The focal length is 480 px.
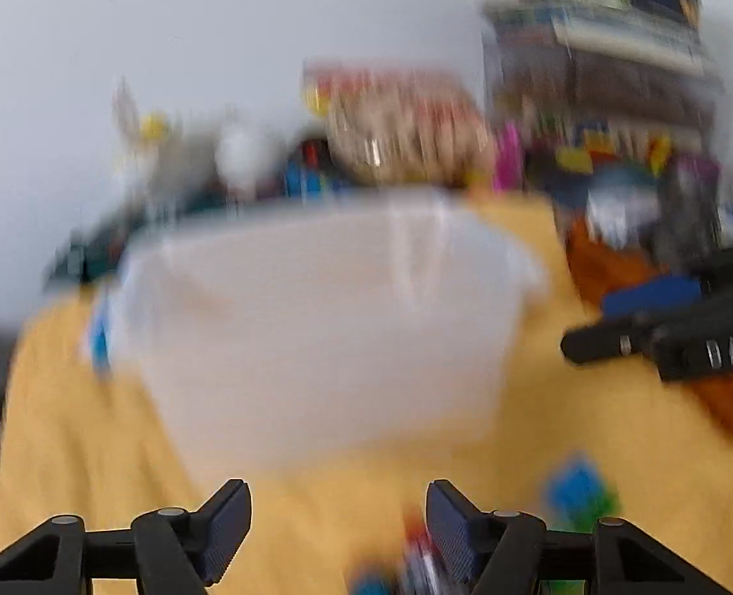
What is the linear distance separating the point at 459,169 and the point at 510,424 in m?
0.359

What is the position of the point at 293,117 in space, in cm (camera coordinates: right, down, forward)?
(-10.6, -27.8, 69.6)

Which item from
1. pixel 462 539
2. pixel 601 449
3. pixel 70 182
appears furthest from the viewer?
pixel 70 182

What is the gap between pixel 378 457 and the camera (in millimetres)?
337

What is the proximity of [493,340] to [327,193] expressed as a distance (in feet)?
1.077

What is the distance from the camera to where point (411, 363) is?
11.82 inches

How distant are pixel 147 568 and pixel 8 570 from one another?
2.9 cm

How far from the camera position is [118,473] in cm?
30.5

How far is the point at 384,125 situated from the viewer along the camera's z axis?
593 millimetres

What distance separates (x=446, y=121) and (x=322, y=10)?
0.863ft

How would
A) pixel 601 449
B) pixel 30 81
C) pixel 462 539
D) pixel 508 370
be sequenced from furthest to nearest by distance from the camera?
pixel 30 81, pixel 508 370, pixel 601 449, pixel 462 539

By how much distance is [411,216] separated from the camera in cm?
42.5

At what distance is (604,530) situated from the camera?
0.081m

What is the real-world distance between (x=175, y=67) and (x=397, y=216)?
1.445 feet

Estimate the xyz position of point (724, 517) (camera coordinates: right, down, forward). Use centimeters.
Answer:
(27.8, 15.0, 26.4)

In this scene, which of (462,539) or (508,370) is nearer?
(462,539)

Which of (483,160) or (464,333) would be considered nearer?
(464,333)

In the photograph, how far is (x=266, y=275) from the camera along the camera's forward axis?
411 millimetres

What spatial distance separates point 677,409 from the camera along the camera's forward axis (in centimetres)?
36.4

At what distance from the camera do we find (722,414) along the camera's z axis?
34.7 cm

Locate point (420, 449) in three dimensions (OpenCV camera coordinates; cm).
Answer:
(4.1, 11.3, 34.7)

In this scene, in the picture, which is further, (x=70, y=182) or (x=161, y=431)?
(x=70, y=182)

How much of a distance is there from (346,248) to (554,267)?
218mm
